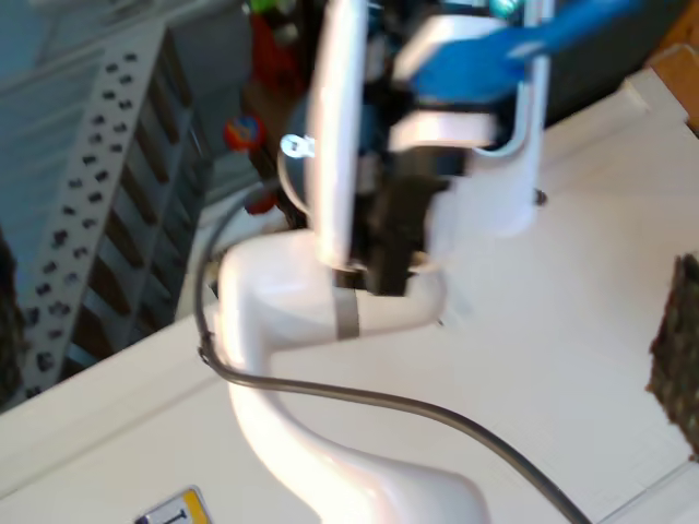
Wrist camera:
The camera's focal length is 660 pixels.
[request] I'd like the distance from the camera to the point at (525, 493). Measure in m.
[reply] 1.587
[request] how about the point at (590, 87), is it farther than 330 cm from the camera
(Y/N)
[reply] N
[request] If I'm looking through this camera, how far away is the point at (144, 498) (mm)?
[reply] 1533
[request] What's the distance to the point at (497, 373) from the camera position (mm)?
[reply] 1637
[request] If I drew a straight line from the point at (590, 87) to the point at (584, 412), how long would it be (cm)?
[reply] 85.7
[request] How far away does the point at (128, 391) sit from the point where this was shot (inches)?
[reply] 64.0
